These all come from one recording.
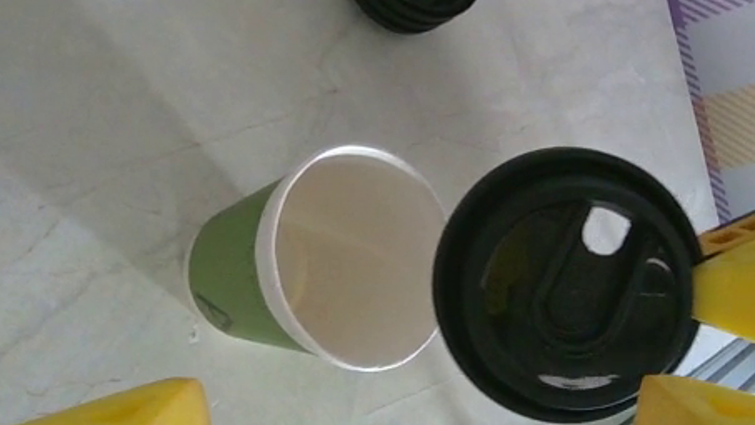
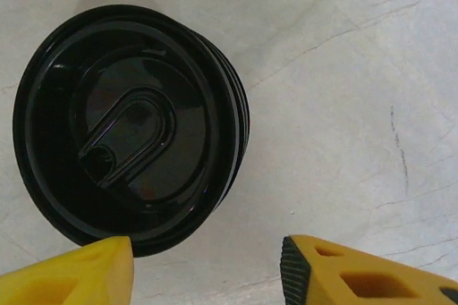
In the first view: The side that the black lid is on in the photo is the right.
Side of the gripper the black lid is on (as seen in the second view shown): left
